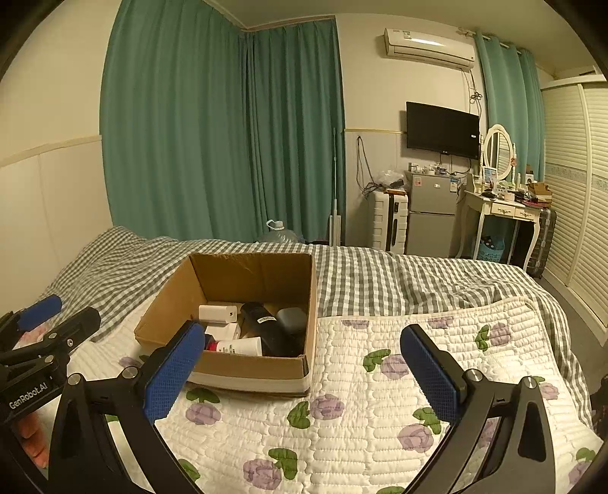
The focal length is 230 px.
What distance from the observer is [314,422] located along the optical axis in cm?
22.9

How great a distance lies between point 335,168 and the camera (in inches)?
82.21

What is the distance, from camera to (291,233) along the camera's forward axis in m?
1.767

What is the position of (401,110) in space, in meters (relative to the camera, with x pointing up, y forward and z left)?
(1.286, 1.666, -0.875)

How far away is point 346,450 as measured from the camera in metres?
0.189

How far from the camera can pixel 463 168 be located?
5.525ft

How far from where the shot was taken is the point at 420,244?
1723mm

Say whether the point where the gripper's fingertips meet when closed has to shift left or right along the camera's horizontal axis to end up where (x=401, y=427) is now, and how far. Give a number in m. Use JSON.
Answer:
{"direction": "right", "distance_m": 0.114}

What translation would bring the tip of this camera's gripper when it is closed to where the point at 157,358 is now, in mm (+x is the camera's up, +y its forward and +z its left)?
(-3, -59, 57)

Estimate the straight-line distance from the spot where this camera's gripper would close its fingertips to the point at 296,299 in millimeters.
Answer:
281

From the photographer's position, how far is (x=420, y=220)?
165.3cm

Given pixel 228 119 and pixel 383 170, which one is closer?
pixel 228 119

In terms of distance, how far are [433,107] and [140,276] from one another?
2.280m

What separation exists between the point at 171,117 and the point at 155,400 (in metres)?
1.555

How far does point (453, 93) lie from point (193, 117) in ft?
7.227

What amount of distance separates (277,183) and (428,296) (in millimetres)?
2095

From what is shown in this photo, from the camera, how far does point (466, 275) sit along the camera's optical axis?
46.7 cm

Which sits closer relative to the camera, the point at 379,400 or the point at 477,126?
the point at 379,400

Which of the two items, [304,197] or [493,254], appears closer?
[493,254]

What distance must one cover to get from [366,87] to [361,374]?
2.231 m

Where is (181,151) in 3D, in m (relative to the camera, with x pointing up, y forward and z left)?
(0.650, 1.226, 0.770)

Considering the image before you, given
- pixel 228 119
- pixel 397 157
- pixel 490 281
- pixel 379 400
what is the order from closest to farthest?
pixel 379 400, pixel 490 281, pixel 228 119, pixel 397 157

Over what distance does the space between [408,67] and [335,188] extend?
4.751 feet

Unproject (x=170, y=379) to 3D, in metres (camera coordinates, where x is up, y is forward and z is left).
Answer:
(-0.048, 0.070, 0.051)

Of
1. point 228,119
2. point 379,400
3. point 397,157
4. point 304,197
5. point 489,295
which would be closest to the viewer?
point 379,400

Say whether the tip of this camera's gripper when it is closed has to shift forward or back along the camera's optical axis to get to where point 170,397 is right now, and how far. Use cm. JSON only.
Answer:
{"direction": "back", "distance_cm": 6.3}

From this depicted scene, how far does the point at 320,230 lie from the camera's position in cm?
237.0
